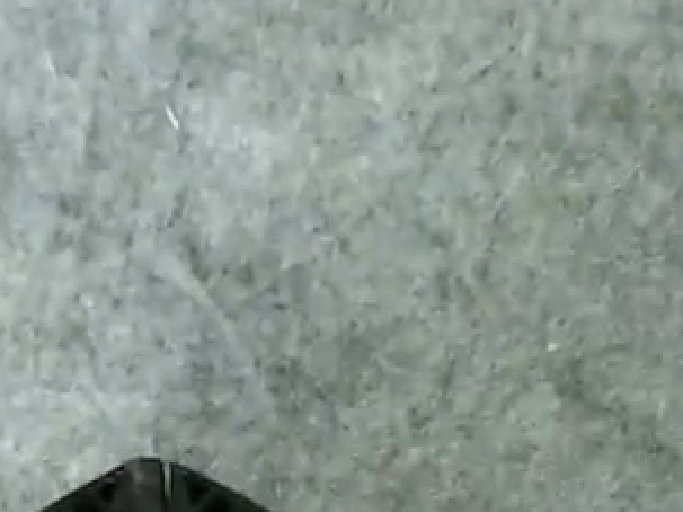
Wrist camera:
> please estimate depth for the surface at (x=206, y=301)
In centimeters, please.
About 13.5 centimeters
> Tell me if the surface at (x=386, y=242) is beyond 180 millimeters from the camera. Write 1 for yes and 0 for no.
0
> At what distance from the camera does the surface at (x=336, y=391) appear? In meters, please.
About 0.138 meters
